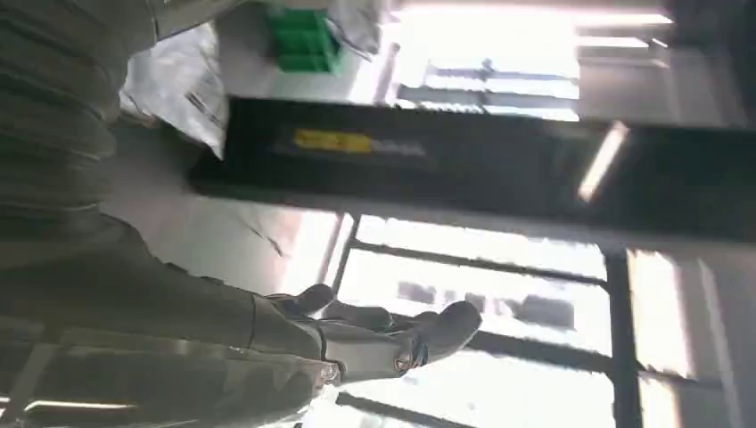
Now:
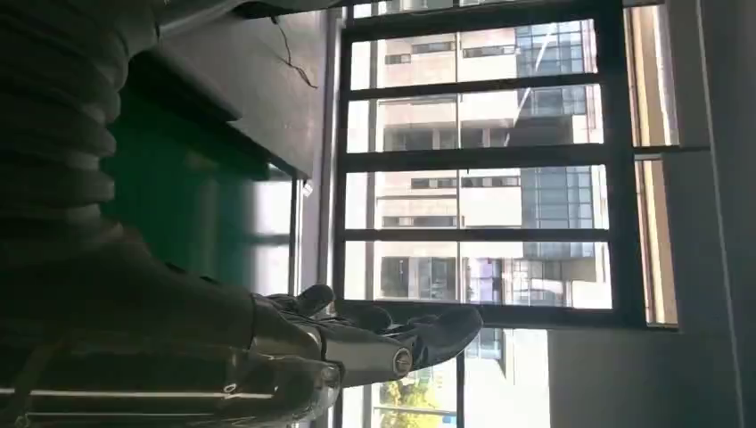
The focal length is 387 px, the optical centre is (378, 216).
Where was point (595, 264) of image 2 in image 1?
out of view
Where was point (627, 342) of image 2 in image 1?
out of view
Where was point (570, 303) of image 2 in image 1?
out of view
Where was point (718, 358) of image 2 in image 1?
out of view
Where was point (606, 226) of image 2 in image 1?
out of view
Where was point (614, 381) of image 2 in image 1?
out of view
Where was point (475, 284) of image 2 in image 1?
out of view
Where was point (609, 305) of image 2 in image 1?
out of view
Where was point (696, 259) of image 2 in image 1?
out of view
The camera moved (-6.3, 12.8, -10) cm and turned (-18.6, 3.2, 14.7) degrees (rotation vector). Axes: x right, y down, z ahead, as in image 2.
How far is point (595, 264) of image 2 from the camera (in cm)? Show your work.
Same point in image 1: out of view, so can't triangulate
Depth by eye ≈ 208.1 cm
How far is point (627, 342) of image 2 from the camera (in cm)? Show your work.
Same point in image 1: out of view, so can't triangulate
Depth by eye ≈ 191.9 cm
